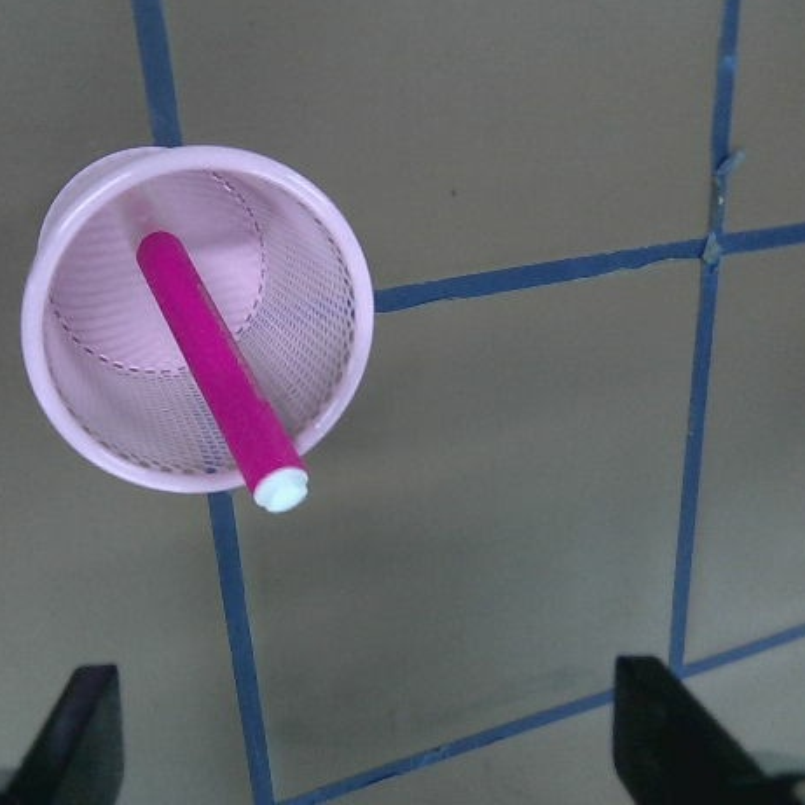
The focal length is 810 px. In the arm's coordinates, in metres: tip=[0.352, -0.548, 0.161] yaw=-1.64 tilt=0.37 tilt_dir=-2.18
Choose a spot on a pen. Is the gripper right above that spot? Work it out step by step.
Pen: pixel (217, 371)
Where the gripper would land: (193, 413)
Offset right in the picture ~ -0.008 m, after correcting for the viewing angle (in raw pixels, the point is right of the landing spot)
Offset up in the picture ~ 0.042 m
Picture right, in the arm's axes = (cos(yaw), sin(yaw)) = (cos(-1.64), sin(-1.64)) = (-0.069, -0.998)
Picture up, in the arm's axes = (-sin(yaw), cos(yaw)) = (0.998, -0.069)
Move = offset right * picture right + offset up * picture up = -0.008 * (-0.069, -0.998) + 0.042 * (0.998, -0.069) = (0.042, 0.005) m
New position = tip + move = (0.352, -0.548) + (0.042, 0.005) = (0.394, -0.543) m
Distance to move = sqrt(0.042**2 + 0.005**2) = 0.042 m
Lined up (within 0.02 m)? 0.042 >= 0.02, so no
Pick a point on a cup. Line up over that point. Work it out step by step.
Cup: pixel (88, 426)
Where the gripper would land: (193, 413)
Offset right in the picture ~ -0.043 m
Offset up in the picture ~ 0.031 m
Picture right, in the arm's axes = (cos(yaw), sin(yaw)) = (cos(-1.64), sin(-1.64)) = (-0.069, -0.998)
Picture up, in the arm's axes = (-sin(yaw), cos(yaw)) = (0.998, -0.069)
Move = offset right * picture right + offset up * picture up = -0.043 * (-0.069, -0.998) + 0.031 * (0.998, -0.069) = (0.034, 0.041) m
New position = tip + move = (0.352, -0.548) + (0.034, 0.041) = (0.386, -0.507) m
Distance to move = sqrt(0.034**2 + 0.041**2) = 0.053 m
Already lined up (within 0.02 m)? 0.053 >= 0.02, so no
